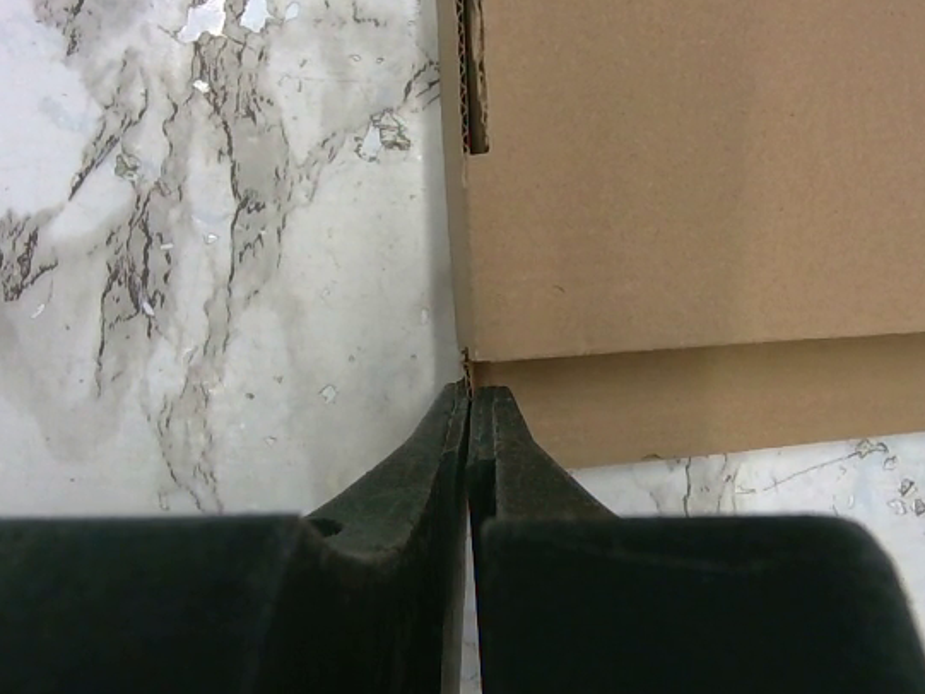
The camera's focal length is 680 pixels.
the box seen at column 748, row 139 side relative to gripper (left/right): right
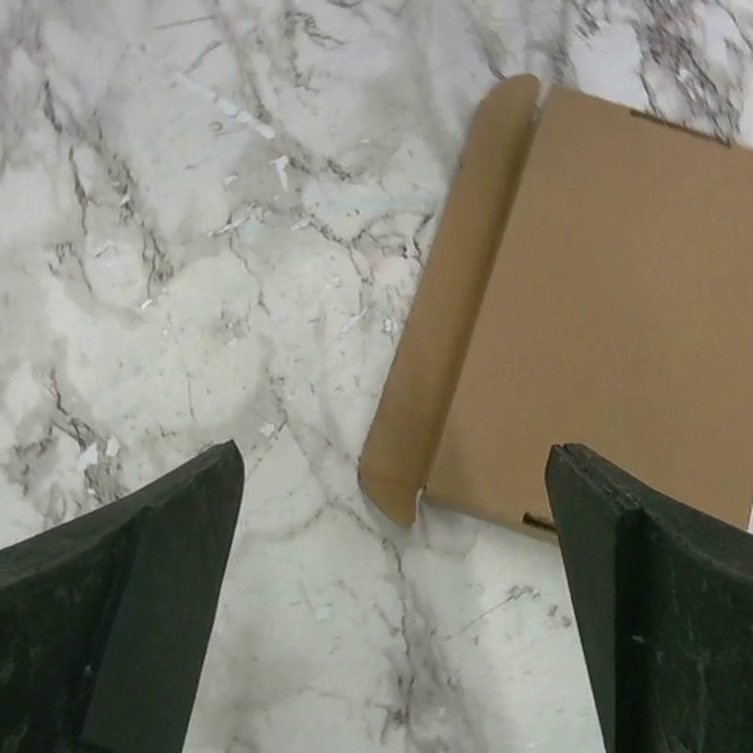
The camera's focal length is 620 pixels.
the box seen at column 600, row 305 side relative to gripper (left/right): right
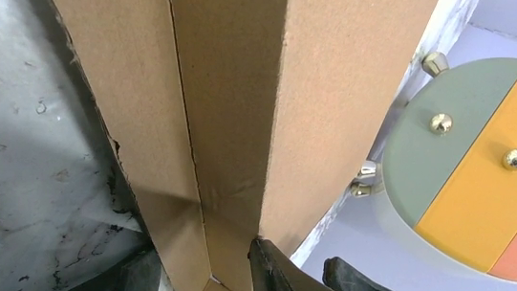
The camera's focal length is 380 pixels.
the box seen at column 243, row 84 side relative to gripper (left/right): right
